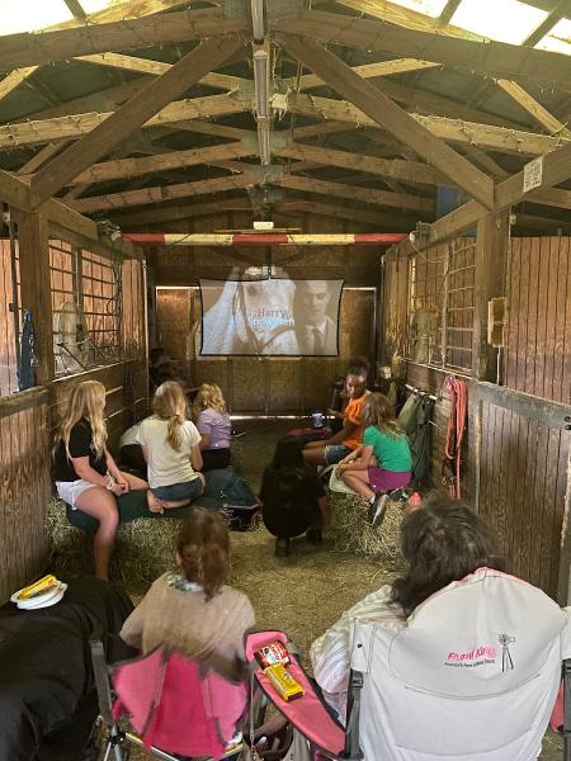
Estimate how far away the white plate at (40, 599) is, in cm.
193.7
